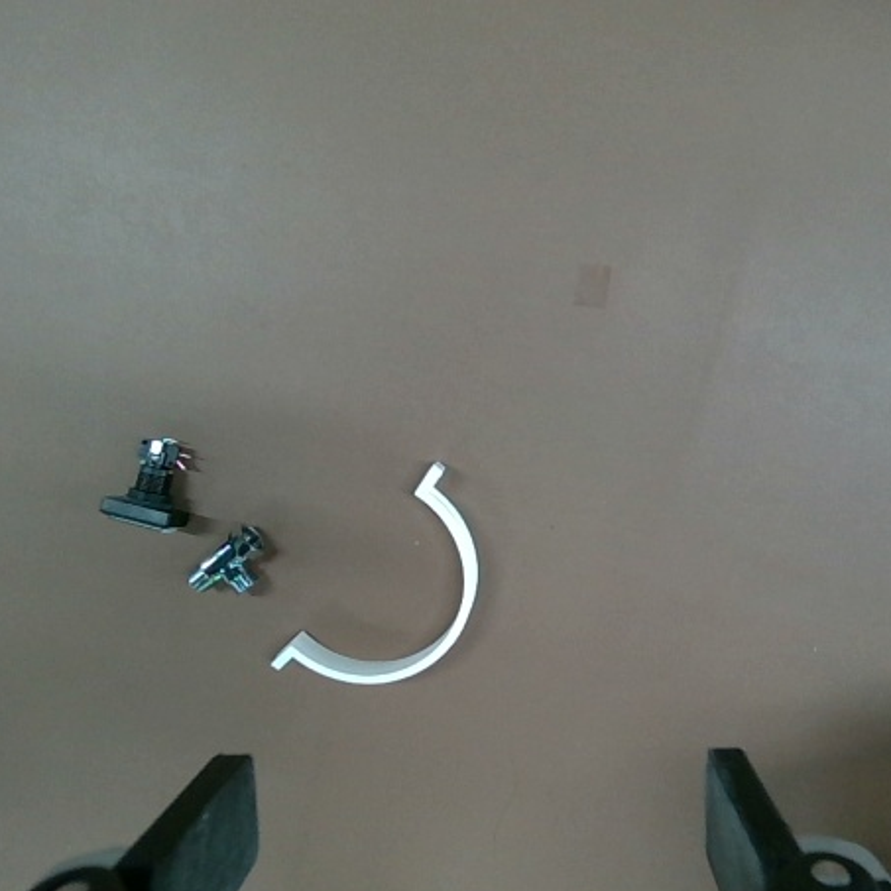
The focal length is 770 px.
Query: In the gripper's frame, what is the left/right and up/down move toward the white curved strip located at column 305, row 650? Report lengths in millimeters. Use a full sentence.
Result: The in-plane displacement from the gripper axis to the white curved strip located at column 305, row 650 amounts to 160 mm to the left and 99 mm down.
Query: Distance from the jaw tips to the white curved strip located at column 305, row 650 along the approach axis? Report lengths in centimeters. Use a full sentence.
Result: Moving straight along its axis, the tool tip reaches the level of the white curved strip located at column 305, row 650 after 39.5 cm.
